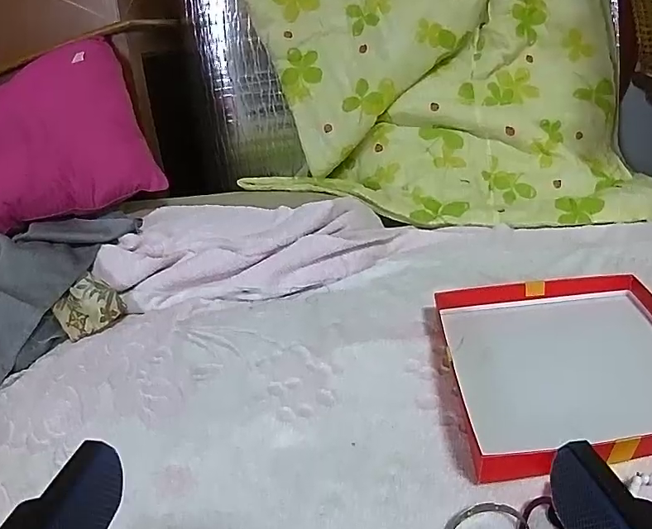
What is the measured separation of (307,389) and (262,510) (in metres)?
0.15

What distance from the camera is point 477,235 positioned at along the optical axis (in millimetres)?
807

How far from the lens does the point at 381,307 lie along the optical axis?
641 millimetres

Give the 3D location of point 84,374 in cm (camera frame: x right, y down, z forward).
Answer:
(-31.1, 13.7, 59.0)

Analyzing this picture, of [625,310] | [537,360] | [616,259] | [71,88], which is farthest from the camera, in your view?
[71,88]

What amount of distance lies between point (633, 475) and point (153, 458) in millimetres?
428

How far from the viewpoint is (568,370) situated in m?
0.46

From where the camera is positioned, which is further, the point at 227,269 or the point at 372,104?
the point at 372,104

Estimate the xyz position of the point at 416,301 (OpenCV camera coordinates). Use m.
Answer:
(0.116, 0.047, 0.642)

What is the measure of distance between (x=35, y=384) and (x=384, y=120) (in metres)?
0.83

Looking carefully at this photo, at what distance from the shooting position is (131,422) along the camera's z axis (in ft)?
1.60

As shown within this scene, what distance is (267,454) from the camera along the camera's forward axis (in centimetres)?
43.0

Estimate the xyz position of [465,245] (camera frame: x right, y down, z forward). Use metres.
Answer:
(0.220, -0.032, 0.784)

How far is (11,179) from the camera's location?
2.499ft

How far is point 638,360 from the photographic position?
17.84 inches

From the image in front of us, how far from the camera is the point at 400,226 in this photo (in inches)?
35.34

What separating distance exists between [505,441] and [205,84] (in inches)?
41.97

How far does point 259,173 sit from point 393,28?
18.83 inches

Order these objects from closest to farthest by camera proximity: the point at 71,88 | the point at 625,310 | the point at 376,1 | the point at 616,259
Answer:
the point at 625,310 → the point at 616,259 → the point at 71,88 → the point at 376,1

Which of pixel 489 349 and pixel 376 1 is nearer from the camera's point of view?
pixel 489 349

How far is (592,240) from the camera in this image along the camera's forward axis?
74.6 cm

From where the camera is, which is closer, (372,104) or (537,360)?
(537,360)

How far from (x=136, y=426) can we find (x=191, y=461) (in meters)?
0.09
